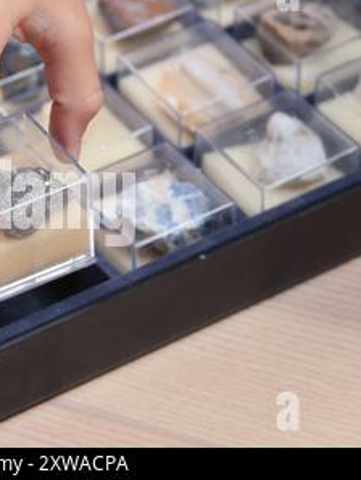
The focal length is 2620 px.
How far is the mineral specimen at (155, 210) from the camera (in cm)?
95.6
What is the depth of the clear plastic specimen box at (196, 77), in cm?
102.4
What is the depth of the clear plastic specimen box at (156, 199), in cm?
95.7
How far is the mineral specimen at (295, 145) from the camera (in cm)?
98.1
